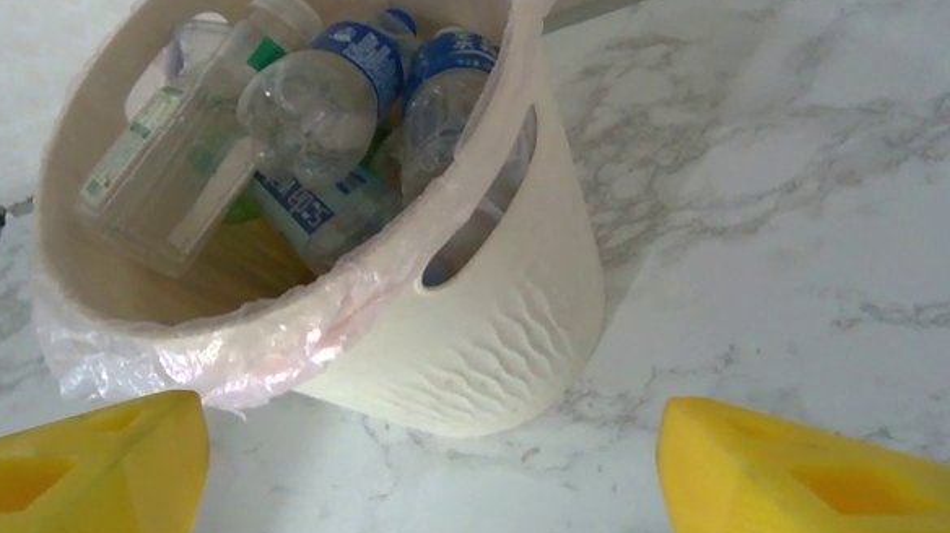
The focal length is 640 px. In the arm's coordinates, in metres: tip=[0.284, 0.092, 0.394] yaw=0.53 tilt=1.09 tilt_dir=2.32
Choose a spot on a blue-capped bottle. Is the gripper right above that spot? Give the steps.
Blue-capped bottle: pixel (311, 111)
Going straight down, the gripper lands: below the picture
Error right in the picture ≈ -0.101 m
Error up in the picture ≈ 0.173 m
Picture right, in the arm's axes = (cos(yaw), sin(yaw)) = (cos(0.53), sin(0.53)) = (0.863, 0.506)
Picture up, in the arm's axes = (-sin(yaw), cos(yaw)) = (-0.506, 0.863)
Move = error right × picture right + error up × picture up = -0.101 × (0.863, 0.506) + 0.173 × (-0.506, 0.863) = (-0.175, 0.098) m
Goal = tip + move = (0.284, 0.092) + (-0.175, 0.098) = (0.109, 0.190) m
Length of the move = √((-0.175)² + 0.098²) = 0.201 m
Lined up (within 0.02 m)? 0.201 ≥ 0.02, so no
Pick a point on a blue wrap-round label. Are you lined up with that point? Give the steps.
Blue wrap-round label: pixel (358, 43)
Going straight down, the gripper lands: below the picture
Error right in the picture ≈ -0.087 m
Error up in the picture ≈ 0.224 m
Picture right, in the arm's axes = (cos(yaw), sin(yaw)) = (cos(0.53), sin(0.53)) = (0.863, 0.506)
Picture up, in the arm's axes = (-sin(yaw), cos(yaw)) = (-0.506, 0.863)
Move = error right × picture right + error up × picture up = -0.087 × (0.863, 0.506) + 0.224 × (-0.506, 0.863) = (-0.188, 0.149) m
Goal = tip + move = (0.284, 0.092) + (-0.188, 0.149) = (0.096, 0.241) m
Length of the move = √((-0.188)² + 0.149²) = 0.240 m
Lined up (within 0.02 m)? 0.240 ≥ 0.02, so no
